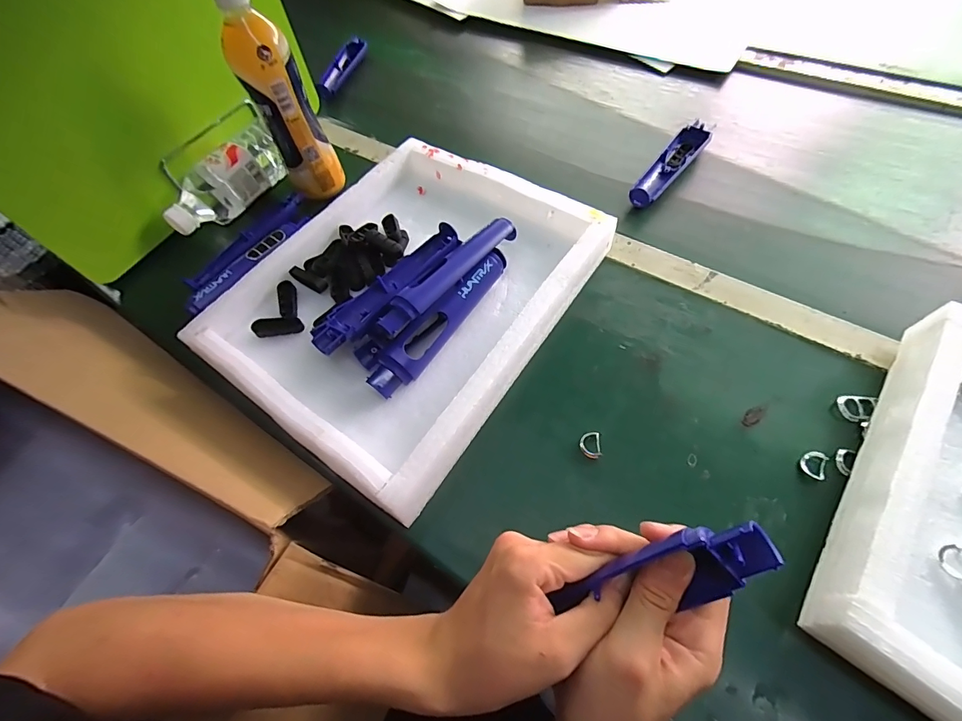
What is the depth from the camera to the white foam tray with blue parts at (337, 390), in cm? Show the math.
Opposite edges: (495, 166), (297, 442)
True size across the line of sight: about 34.3 cm
Size in pixels = sqrt((495 - 297)^2 + (442 - 166)^2) = 340 px
Focal length: about 420 px
Depth = focal length * true size / size in pixels = 420 * 34.3 / 340 = 42.4 cm
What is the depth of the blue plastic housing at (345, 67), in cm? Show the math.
Opposite edges: (363, 39), (320, 95)
True size across the line of sight: about 11.7 cm
Size in pixels = sqrt((363 - 320)^2 + (95 - 39)^2) = 71 px
Depth = focal length * true size / size in pixels = 420 * 11.7 / 71 = 69.2 cm
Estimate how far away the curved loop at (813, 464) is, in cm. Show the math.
Opposite edges: (798, 460), (828, 460)
True size across the line of sight: about 2.4 cm
Size in pixels = 828 - 798 = 30 px
Depth = focal length * true size / size in pixels = 420 * 2.4 / 30 = 33.6 cm
